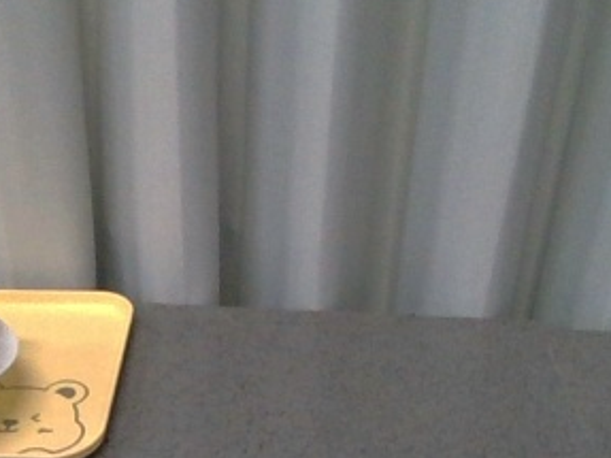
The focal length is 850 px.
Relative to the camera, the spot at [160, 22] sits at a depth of 65.5 cm.
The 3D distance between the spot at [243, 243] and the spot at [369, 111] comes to 16.3 cm.
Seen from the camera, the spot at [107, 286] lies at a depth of 78.3 cm.
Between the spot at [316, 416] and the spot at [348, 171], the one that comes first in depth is the spot at [316, 416].
